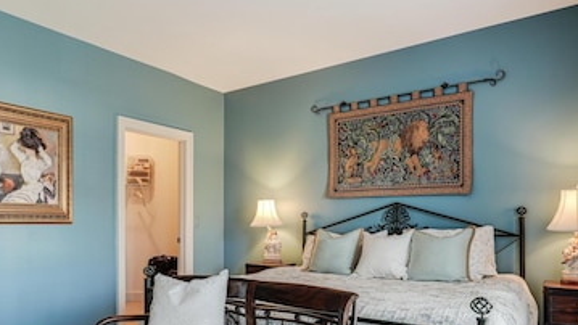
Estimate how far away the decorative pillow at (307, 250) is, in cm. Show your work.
Edge pixels: (312, 234), (303, 269)
Actual size ≈ 33.5 cm
Size in the image = √((312 - 303)² + (269 - 234)²) = 36 px
Focal length ≈ 430 px
Depth = focal length × actual size / size in the image = 430 × 33.5 / 36 = 400.1 cm
